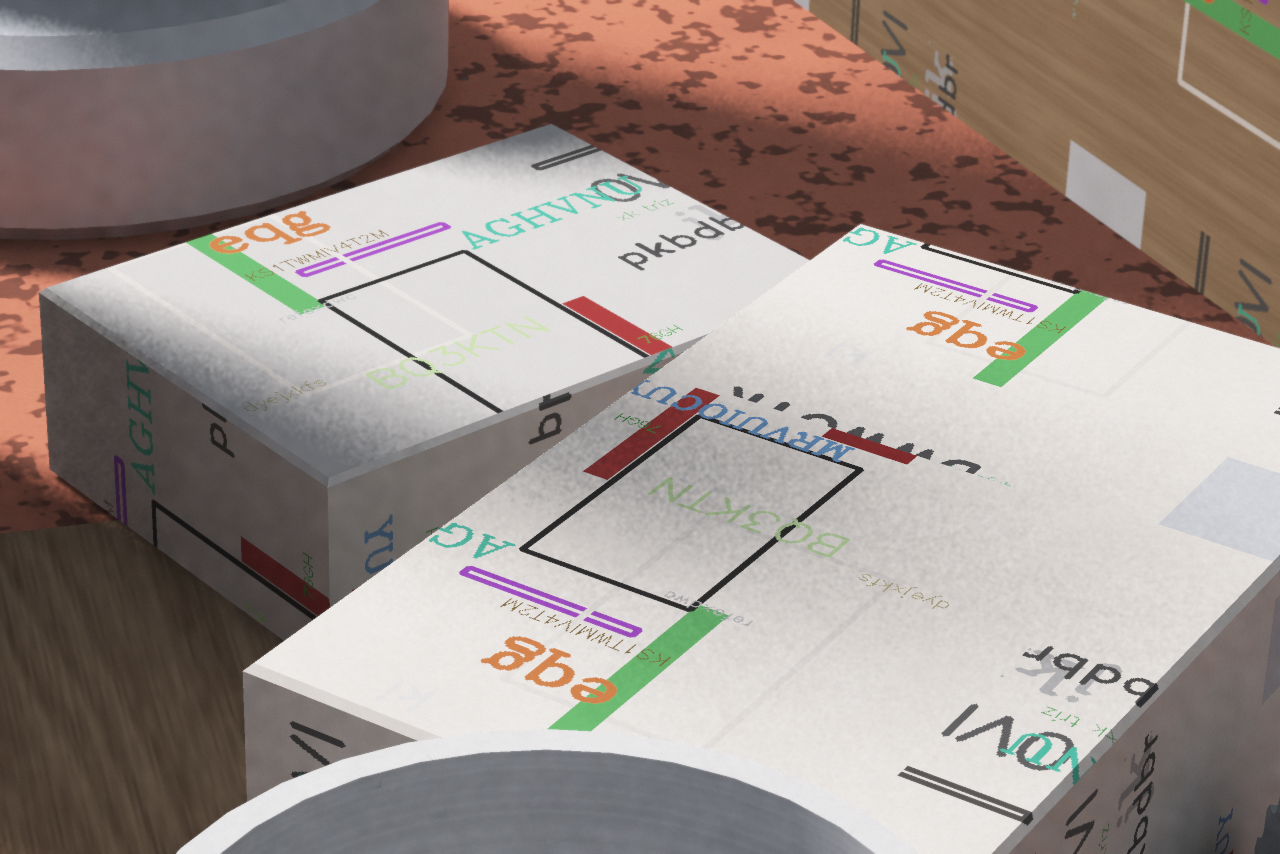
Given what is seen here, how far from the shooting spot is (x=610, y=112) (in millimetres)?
626

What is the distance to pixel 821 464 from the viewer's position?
38.9cm

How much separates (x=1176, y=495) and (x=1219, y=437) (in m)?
0.014

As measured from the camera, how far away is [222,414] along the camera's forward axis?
0.470 m

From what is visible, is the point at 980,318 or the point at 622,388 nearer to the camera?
the point at 980,318

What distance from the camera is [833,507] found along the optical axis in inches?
15.01

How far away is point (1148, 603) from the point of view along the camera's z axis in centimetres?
36.6

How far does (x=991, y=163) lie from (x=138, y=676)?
0.668 feet

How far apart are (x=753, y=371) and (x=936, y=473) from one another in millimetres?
29

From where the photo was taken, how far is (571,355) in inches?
19.10

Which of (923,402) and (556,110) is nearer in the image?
(923,402)

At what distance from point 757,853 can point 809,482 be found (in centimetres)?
9.0

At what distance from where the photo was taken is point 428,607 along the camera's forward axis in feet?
1.188

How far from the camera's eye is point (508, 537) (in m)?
0.374

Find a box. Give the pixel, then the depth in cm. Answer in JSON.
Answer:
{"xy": [377, 358], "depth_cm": 48.3}

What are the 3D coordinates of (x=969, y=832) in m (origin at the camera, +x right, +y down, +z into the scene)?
(0.030, 0.037, 0.331)

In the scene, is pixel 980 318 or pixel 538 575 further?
pixel 980 318

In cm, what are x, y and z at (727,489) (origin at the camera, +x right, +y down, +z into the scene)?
(0.9, 0.7, 38.4)
